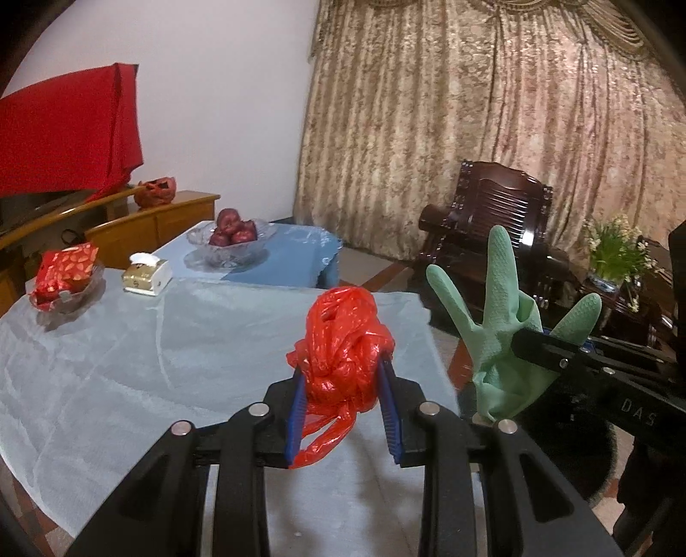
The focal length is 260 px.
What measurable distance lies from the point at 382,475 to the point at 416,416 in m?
0.242

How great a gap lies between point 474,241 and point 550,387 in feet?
5.593

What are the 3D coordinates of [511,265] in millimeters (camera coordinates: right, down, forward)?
(112, -17, 149)

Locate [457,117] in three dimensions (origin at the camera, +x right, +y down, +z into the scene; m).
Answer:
(0.862, -1.316, 1.523)

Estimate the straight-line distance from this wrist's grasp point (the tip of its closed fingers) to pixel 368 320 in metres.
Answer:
0.026

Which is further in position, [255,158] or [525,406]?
[255,158]

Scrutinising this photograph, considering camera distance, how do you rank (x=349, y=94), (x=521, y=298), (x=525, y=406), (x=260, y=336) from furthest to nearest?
(x=349, y=94), (x=260, y=336), (x=521, y=298), (x=525, y=406)

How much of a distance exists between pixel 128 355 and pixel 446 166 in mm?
2111

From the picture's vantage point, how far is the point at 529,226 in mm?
1398

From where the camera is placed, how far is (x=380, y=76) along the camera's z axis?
5.481 feet

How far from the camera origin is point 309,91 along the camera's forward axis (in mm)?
2034

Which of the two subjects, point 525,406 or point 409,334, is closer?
point 525,406

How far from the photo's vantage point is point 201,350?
38.9cm

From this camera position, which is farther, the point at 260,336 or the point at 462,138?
the point at 462,138

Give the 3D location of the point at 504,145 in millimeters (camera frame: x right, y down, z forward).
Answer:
(1152, -1052, 1401)

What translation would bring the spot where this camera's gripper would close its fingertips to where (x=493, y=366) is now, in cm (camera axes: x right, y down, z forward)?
(10.2, 1.5, 2.2)

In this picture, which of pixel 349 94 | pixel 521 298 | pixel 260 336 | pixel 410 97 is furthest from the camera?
pixel 349 94

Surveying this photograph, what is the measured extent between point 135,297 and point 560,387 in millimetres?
733

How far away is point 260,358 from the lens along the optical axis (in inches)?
15.54

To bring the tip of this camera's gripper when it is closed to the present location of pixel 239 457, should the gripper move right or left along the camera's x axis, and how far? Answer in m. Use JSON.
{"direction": "left", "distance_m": 0.027}

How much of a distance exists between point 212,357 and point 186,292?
0.235 meters

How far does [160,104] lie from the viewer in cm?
100.1

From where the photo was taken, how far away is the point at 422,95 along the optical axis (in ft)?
5.269

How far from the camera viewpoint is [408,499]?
0.712 feet

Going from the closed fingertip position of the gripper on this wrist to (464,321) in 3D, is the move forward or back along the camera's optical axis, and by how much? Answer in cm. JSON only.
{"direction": "forward", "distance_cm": 3.9}

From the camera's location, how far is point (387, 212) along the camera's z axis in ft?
7.072

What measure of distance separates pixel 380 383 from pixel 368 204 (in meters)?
2.264
